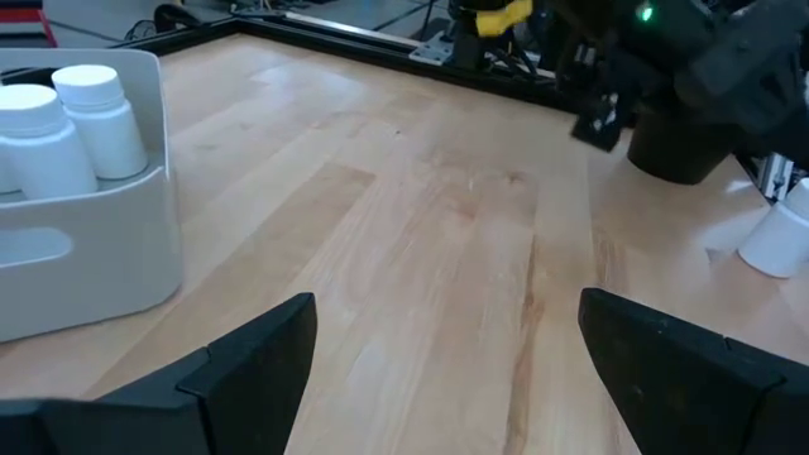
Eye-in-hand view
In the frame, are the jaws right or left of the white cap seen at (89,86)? right
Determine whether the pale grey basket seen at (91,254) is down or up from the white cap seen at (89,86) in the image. down
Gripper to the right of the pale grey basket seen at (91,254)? yes
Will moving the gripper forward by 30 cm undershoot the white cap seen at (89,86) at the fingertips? no
